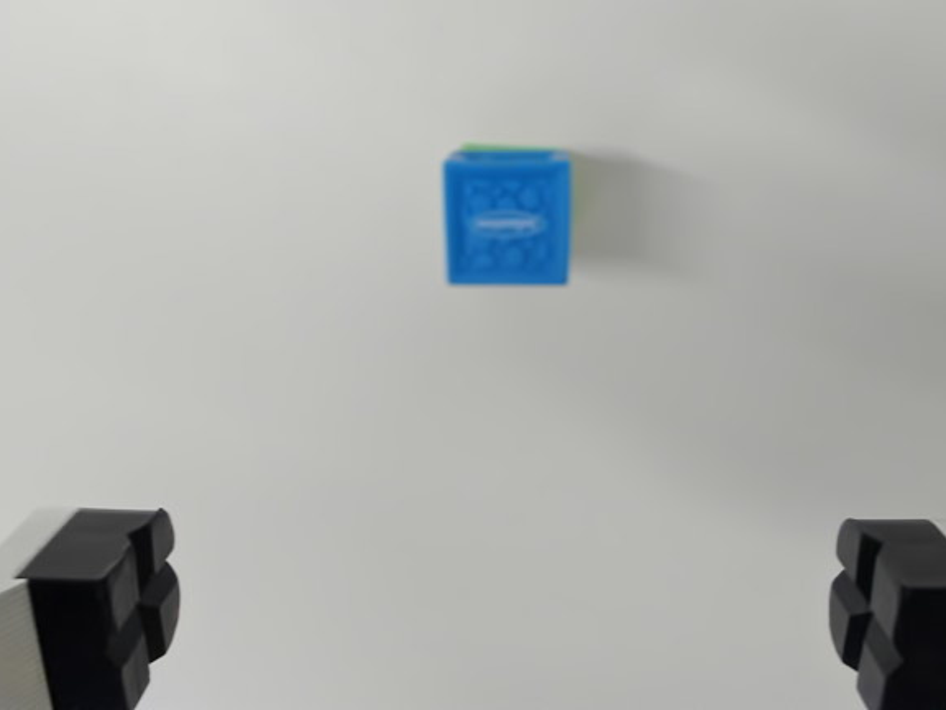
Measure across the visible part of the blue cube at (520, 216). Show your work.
True size ~ 5.2 cm
Endpoints: (447, 216), (569, 216)
Size in the image = 569 - 447 = 122 px
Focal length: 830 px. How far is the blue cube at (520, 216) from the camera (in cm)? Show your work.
Depth = focal length * true size / size in the image = 830 * 5.2 / 122 = 35.4 cm
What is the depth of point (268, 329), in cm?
47.3
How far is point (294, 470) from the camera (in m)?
0.497
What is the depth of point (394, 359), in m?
0.478
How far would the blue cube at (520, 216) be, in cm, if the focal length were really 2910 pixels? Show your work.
Depth = focal length * true size / size in the image = 2910 * 5.2 / 122 = 124.0 cm
